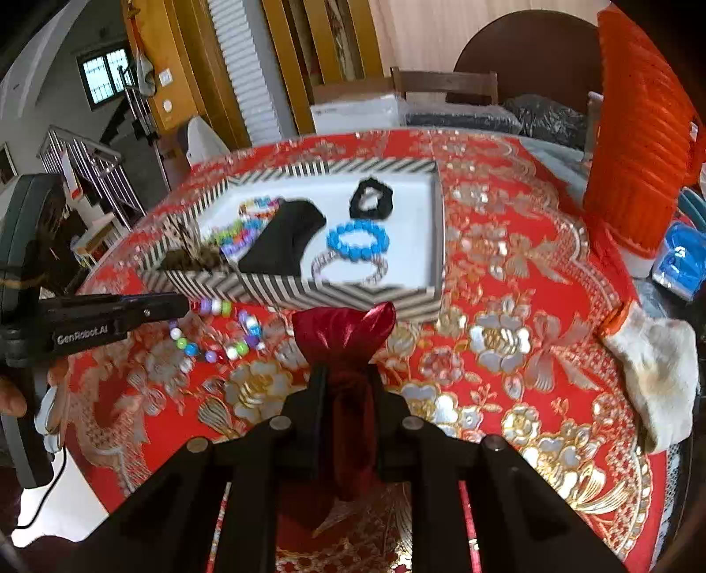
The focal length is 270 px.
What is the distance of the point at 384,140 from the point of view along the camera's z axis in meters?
0.488

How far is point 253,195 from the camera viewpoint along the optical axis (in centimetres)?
39.0

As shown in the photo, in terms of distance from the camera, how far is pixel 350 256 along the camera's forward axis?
23.7 centimetres

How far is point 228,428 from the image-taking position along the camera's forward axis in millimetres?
157

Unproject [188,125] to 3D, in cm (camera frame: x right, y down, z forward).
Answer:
(-73.7, -85.1, 94.3)

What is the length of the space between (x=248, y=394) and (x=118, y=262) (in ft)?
1.447

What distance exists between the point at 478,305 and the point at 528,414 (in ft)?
0.297

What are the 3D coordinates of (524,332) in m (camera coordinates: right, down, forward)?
(0.133, 0.022, 0.162)

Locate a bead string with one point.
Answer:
[212,339]

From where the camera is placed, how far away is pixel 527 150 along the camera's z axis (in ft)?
1.270

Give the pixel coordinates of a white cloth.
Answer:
[657, 366]

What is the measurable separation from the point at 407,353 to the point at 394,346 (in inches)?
0.41

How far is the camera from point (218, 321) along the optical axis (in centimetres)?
22.5

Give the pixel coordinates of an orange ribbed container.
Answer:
(640, 132)

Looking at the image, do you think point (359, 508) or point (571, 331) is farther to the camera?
point (571, 331)

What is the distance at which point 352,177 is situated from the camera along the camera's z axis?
1.116 ft

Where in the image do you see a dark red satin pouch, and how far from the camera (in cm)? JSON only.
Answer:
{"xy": [344, 330], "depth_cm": 13.1}

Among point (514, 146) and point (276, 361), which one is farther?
point (514, 146)

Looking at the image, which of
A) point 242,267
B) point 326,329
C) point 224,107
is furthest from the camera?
point 224,107

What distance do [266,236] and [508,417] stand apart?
0.241 m

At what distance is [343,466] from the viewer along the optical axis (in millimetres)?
90
